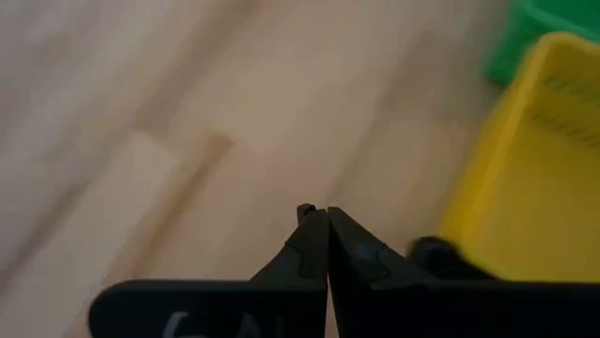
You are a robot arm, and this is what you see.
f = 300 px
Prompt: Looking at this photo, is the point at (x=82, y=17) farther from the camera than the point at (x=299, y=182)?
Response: Yes.

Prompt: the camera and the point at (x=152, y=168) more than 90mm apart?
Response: Yes.

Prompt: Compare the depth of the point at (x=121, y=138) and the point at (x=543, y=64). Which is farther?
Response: point at (x=121, y=138)

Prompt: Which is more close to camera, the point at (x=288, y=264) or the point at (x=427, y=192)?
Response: point at (x=288, y=264)

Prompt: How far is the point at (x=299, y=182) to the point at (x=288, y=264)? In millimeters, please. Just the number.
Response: 130

